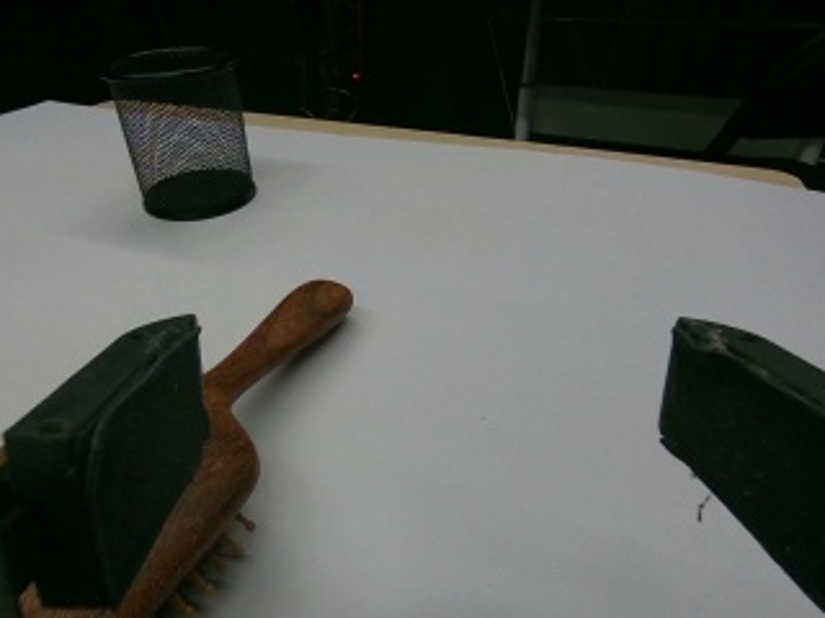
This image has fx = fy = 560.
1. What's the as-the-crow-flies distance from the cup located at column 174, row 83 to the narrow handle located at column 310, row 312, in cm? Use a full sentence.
In the real scene, the cup located at column 174, row 83 and the narrow handle located at column 310, row 312 are separated by 18.8 centimetres, point to point.
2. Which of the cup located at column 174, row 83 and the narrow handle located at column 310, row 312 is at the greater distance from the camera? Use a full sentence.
Ranking the cup located at column 174, row 83 and the narrow handle located at column 310, row 312 by depth, the farther comes out as the cup.
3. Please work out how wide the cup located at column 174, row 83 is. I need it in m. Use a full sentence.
The physical width of the cup located at column 174, row 83 comes out to 0.077 metres.
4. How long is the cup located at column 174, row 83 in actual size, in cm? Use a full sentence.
Judging from the image, the cup located at column 174, row 83 is about 12.2 centimetres long.
